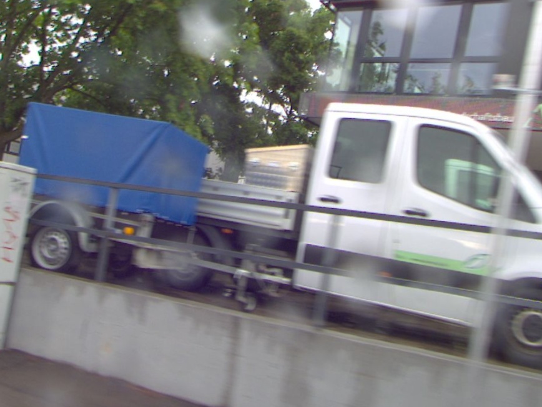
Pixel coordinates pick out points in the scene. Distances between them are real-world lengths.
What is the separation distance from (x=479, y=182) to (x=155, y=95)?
6.45 metres

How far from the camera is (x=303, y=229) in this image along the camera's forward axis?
6.81 meters

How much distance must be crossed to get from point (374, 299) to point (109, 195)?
2795 millimetres

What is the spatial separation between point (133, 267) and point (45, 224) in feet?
4.60

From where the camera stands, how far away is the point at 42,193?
5972mm

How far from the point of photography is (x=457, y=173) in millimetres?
5961

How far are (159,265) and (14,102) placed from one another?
266 inches

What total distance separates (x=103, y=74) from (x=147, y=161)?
6051mm

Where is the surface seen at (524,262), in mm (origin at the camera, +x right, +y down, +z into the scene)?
(2236, 510, 5733)

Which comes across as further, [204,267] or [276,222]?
[276,222]

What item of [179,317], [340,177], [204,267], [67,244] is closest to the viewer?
[179,317]

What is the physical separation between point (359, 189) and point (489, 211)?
1.23 metres

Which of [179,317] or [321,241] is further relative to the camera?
[321,241]

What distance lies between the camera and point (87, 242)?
5557mm

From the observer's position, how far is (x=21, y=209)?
16.6ft

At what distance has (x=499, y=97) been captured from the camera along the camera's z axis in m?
3.91

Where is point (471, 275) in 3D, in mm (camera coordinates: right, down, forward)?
(1844, 647, 5926)

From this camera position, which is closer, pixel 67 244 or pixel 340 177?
pixel 67 244

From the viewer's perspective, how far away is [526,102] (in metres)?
3.81

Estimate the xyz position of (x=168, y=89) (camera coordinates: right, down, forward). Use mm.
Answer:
(-1986, -2108, 11812)

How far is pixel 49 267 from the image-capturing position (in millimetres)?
5640

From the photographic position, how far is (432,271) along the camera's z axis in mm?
5997

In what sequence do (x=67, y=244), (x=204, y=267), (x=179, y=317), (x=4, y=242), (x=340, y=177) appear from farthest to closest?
(x=340, y=177) → (x=204, y=267) → (x=67, y=244) → (x=4, y=242) → (x=179, y=317)
